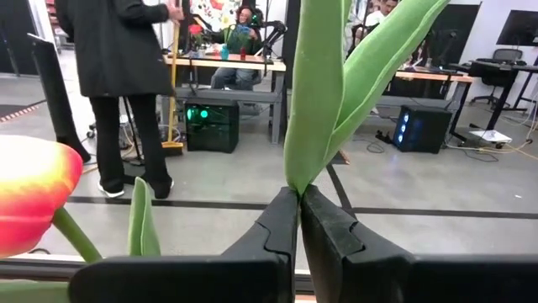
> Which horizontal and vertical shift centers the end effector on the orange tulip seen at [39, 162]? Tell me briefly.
2.8 inches left and 1.1 inches up in the tool frame.
